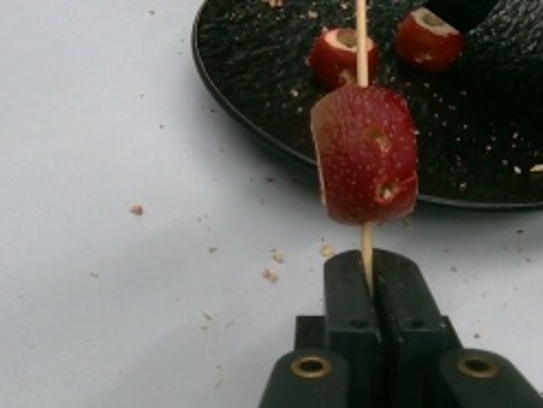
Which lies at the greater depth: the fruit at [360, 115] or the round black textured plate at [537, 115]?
the round black textured plate
